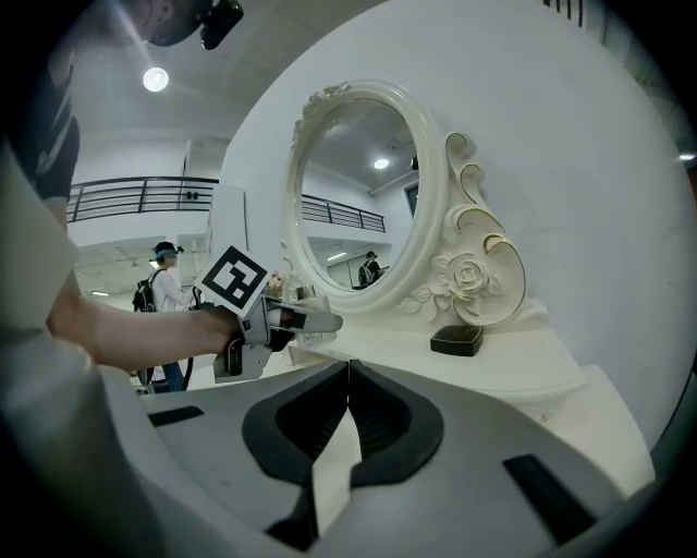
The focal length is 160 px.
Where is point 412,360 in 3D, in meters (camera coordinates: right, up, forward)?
(0.086, -0.112, 0.205)

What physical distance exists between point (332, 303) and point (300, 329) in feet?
0.744

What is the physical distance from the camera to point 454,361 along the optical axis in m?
0.173

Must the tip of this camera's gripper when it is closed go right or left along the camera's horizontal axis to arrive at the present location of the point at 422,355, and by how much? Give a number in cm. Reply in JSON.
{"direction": "right", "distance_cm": 10.9}

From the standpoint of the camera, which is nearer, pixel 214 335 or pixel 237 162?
pixel 214 335

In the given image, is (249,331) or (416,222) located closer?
(249,331)

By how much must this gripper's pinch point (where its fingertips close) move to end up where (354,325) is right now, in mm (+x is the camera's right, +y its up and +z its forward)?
(19, -62, 292)

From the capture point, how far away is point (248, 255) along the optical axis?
0.163 m

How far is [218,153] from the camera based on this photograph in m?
2.972

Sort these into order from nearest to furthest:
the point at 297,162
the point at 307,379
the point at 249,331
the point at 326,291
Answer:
1. the point at 307,379
2. the point at 249,331
3. the point at 326,291
4. the point at 297,162

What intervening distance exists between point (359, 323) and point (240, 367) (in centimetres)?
27.2

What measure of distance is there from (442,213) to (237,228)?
4.252 feet

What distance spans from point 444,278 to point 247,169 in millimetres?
1575

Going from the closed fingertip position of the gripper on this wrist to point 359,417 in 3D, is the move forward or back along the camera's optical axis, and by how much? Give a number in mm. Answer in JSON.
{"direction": "back", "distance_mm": 21}

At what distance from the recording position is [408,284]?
0.284 m

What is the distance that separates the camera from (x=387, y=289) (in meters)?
0.310

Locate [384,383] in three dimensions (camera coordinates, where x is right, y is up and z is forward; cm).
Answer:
(1.8, -5.4, 7.6)

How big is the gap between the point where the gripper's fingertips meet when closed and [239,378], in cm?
15.0

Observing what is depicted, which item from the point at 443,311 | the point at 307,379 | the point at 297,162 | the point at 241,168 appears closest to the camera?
the point at 307,379

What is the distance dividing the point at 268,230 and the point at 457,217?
0.862 m

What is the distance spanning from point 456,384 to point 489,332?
122 millimetres

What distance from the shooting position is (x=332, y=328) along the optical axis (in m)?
0.222

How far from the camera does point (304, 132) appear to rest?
0.449m

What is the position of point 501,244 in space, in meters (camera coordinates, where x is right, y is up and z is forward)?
(0.210, 0.047, 0.178)

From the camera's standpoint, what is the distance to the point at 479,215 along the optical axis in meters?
0.193

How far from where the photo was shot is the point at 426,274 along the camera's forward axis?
26.6 cm

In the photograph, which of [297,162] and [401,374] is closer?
[401,374]
